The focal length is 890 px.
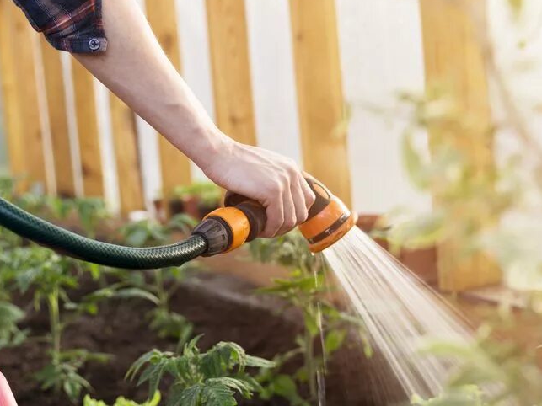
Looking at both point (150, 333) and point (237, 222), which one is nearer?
point (237, 222)

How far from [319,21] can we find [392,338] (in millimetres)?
1190

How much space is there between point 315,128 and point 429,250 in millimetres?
622

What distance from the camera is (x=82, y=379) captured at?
2118 mm

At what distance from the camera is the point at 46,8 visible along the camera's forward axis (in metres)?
1.21

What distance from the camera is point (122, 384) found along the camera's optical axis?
7.47 feet

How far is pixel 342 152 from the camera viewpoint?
9.22 feet

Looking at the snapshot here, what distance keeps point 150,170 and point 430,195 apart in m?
2.42

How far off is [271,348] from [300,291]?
0.53 m

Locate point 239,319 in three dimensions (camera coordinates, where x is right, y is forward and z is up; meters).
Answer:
(-0.09, 2.71, -0.35)

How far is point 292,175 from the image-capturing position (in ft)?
4.19

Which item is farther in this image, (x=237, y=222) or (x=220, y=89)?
(x=220, y=89)

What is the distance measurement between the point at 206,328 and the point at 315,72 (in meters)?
0.87

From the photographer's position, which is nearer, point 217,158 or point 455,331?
point 217,158

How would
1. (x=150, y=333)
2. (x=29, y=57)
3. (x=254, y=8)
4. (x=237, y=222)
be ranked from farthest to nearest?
1. (x=29, y=57)
2. (x=254, y=8)
3. (x=150, y=333)
4. (x=237, y=222)

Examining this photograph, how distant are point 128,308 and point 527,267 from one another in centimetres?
267

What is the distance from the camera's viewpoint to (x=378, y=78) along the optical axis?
271 cm

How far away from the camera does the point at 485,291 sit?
7.35 ft

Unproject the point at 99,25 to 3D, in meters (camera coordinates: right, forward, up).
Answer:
(-0.23, 1.22, 0.24)

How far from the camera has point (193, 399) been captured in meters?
1.33

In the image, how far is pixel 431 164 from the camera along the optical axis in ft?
1.84

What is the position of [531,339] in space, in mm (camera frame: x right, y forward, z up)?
(482, 1656, -253)

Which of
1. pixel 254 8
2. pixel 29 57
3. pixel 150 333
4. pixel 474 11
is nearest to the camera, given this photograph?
pixel 474 11
